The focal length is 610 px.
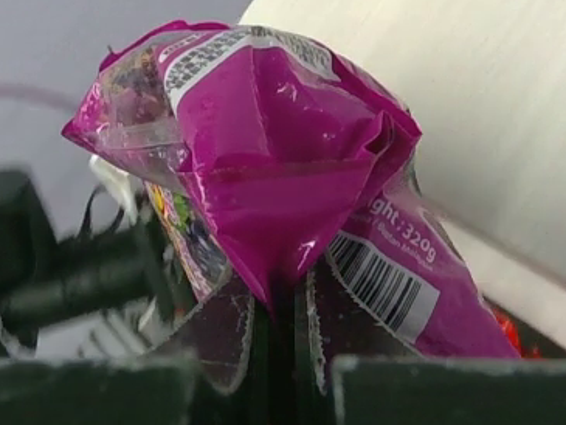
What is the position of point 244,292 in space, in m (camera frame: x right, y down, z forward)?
(-0.007, 0.013, 0.105)

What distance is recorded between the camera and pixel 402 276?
0.12 m

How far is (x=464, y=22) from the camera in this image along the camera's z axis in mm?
275

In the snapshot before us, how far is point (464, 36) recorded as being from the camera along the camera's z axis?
0.27 m

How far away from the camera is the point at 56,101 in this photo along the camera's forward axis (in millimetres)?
706

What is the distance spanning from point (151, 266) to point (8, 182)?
0.344ft

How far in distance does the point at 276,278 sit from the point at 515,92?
0.599 ft

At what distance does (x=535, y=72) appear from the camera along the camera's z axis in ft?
0.80

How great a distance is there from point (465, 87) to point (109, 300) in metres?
0.28

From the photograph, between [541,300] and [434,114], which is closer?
[541,300]

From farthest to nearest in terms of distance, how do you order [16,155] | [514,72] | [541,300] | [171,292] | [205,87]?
1. [16,155]
2. [171,292]
3. [514,72]
4. [541,300]
5. [205,87]

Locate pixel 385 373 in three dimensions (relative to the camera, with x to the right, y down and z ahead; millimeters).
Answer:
(6, 9, 34)

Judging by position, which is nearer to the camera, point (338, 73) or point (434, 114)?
point (338, 73)

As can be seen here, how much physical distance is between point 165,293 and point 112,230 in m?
0.06

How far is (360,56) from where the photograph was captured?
0.30 meters

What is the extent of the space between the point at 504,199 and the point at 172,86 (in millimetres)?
156

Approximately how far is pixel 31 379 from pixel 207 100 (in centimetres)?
8.4

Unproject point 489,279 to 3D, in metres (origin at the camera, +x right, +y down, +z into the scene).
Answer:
(0.076, 0.025, 0.224)

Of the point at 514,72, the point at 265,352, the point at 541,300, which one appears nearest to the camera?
the point at 265,352

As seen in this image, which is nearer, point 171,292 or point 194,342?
point 194,342

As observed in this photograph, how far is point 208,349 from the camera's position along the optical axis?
0.08m

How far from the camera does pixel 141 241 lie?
40.9 centimetres

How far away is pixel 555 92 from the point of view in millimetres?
236
